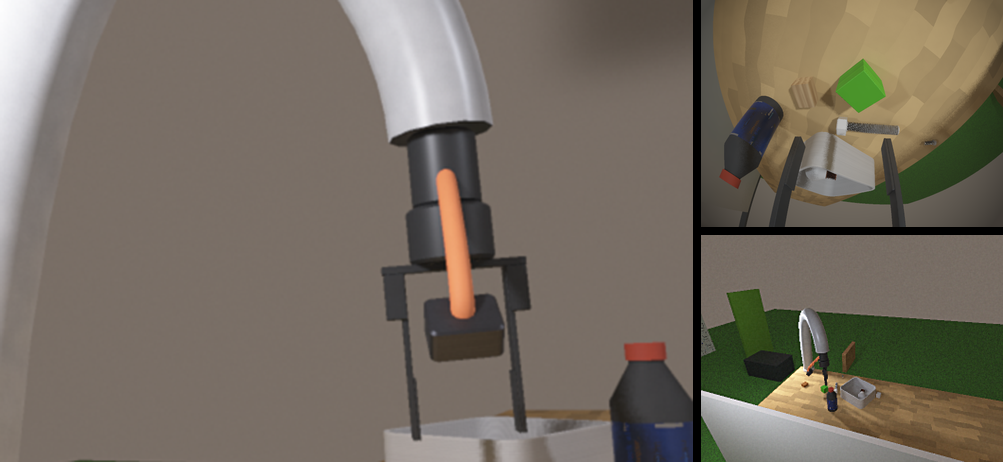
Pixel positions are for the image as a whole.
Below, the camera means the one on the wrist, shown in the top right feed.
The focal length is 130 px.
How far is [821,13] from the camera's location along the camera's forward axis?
0.10m

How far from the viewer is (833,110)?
194 mm

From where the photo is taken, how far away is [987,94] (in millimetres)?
145

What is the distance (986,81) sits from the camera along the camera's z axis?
0.13 meters

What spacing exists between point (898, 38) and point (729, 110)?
36.5cm

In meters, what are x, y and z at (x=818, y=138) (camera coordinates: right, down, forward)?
(-0.058, 0.044, 0.218)

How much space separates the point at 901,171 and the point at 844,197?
434 mm

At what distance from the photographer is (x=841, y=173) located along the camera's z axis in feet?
0.64

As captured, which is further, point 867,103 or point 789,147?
point 789,147

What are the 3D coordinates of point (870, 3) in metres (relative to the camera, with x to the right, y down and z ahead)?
(0.019, -0.109, 0.097)

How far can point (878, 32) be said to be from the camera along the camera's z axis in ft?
0.39

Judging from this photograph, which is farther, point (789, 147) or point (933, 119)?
point (789, 147)

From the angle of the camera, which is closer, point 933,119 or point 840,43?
point 840,43

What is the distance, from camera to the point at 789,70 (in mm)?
152

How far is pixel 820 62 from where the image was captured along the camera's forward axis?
0.14 m

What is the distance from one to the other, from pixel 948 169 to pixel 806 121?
2847mm

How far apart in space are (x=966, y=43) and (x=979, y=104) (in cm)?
13.3
